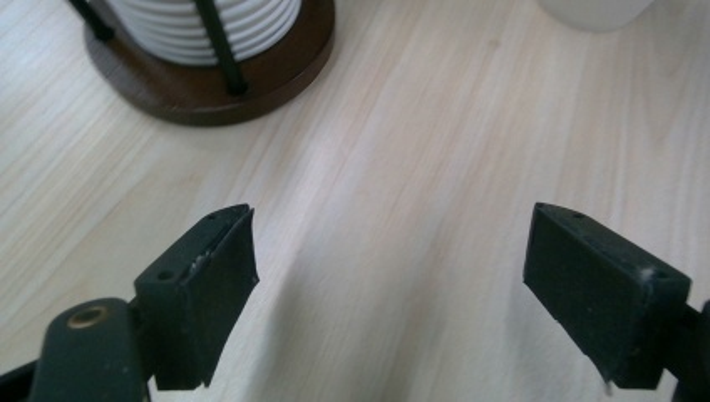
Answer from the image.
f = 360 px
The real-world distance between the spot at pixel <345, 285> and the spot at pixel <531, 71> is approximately 130mm.
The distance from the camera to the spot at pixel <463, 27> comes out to 176mm.
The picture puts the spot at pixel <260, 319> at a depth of 122mm.
